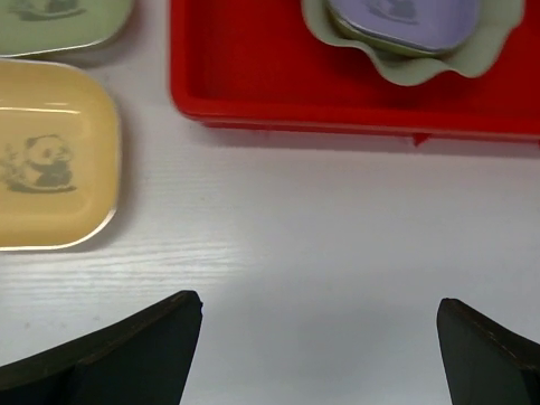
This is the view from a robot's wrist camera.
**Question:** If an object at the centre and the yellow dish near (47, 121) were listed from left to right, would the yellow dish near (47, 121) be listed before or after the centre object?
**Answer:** Before.

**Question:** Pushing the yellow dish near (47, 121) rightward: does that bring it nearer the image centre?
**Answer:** Yes.

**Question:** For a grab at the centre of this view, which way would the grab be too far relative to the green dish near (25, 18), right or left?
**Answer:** Right.

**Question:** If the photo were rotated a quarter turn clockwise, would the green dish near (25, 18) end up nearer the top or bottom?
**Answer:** Top.

